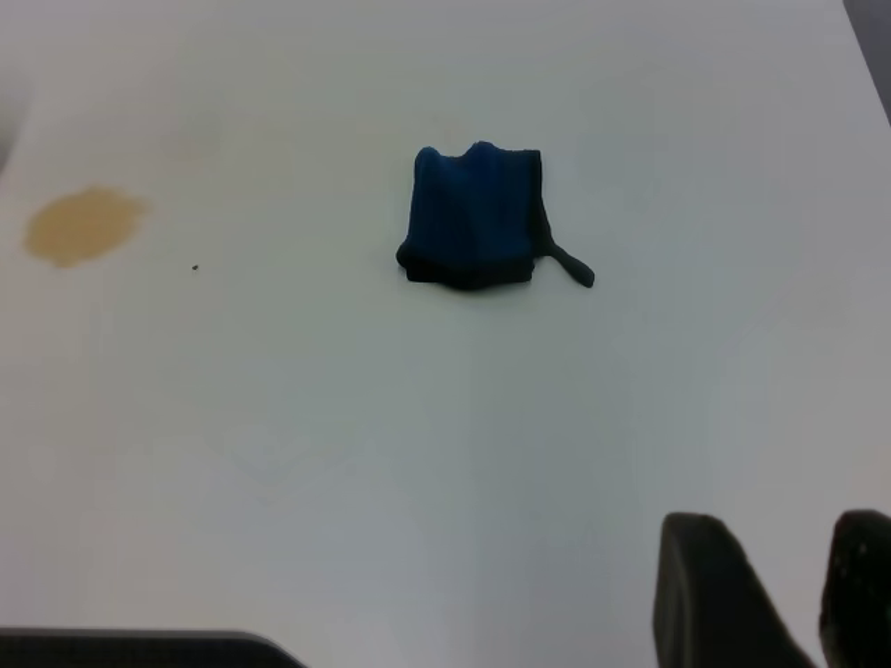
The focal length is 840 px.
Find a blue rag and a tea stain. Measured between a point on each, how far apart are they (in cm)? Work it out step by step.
Blue rag: pixel (474, 220), depth ≈ 59.1 cm
Tea stain: pixel (82, 226), depth ≈ 60.8 cm
Gap across the image ≈ 27.8 cm
Depth gap = 60.8 - 59.1 = 1.7 cm
Distance = sqrt(gap across the image^2 + depth gap^2) = sqrt(27.8^2 + 1.7^2) = 27.9 cm
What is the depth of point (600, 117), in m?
0.666
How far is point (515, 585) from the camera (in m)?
0.469
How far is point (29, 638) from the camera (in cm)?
46.0
